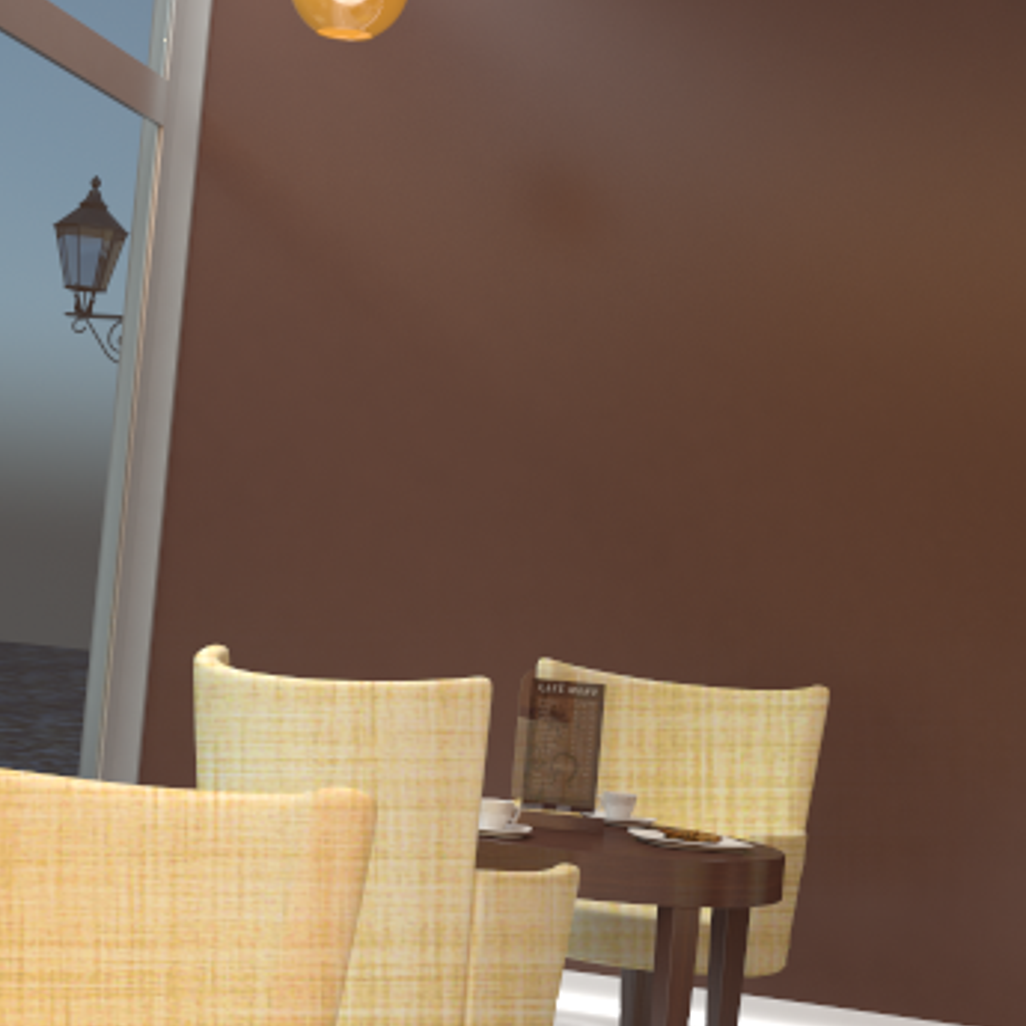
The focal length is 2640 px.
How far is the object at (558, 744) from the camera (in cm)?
563.4
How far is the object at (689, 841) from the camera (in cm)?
552.3
